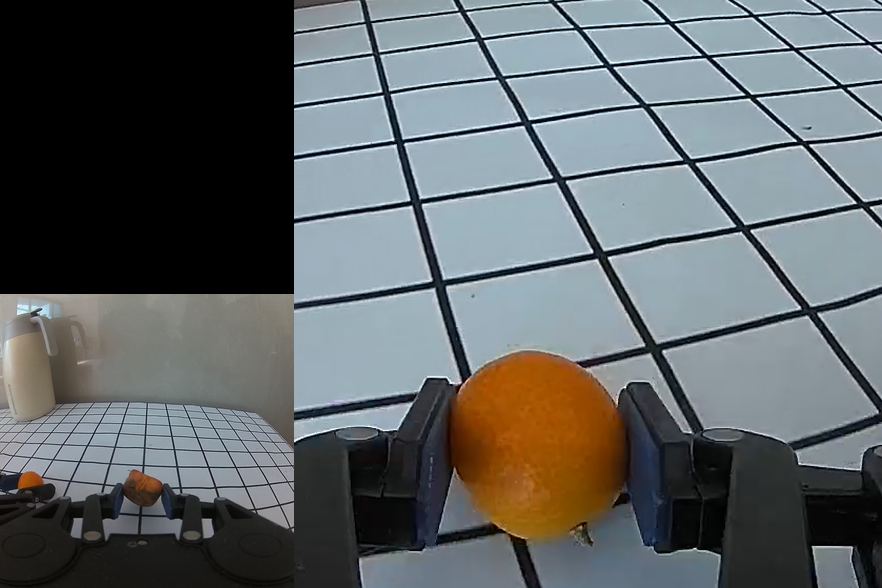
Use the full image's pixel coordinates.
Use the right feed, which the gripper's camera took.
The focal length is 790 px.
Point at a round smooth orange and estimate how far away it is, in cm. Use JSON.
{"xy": [538, 443], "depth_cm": 12.6}
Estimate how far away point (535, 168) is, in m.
0.263
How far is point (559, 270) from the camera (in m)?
0.220
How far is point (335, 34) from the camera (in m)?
0.358
